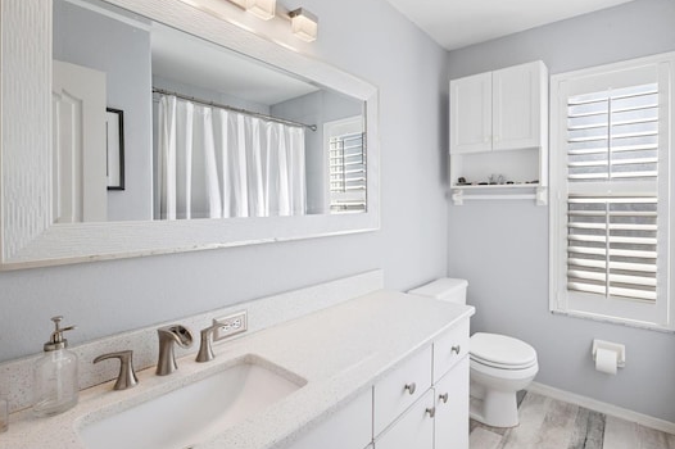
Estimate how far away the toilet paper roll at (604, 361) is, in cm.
210.4
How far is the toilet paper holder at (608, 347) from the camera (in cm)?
216.0
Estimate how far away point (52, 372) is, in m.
0.808
